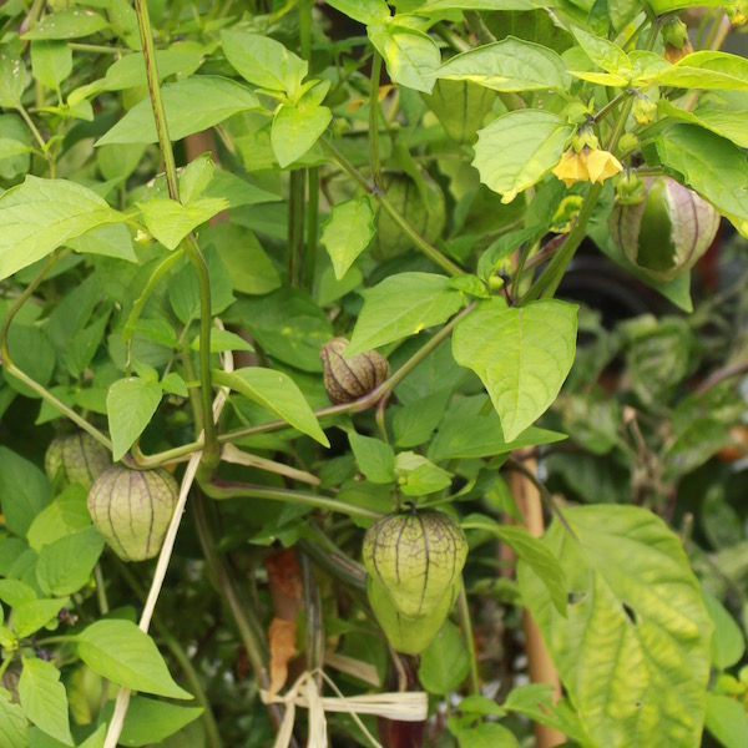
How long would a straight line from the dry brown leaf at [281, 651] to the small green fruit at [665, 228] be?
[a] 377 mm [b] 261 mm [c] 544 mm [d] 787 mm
[b] 261 mm

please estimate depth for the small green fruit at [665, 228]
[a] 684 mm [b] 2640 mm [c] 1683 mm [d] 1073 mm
[a] 684 mm

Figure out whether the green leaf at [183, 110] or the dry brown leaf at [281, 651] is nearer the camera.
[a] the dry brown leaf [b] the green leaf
[b] the green leaf

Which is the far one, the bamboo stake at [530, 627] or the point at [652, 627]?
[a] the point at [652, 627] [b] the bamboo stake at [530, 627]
[b] the bamboo stake at [530, 627]

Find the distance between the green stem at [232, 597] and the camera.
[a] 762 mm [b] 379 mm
[a] 762 mm

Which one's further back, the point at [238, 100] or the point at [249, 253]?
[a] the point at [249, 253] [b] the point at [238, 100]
[a] the point at [249, 253]

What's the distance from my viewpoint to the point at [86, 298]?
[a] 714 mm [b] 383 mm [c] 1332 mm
[a] 714 mm

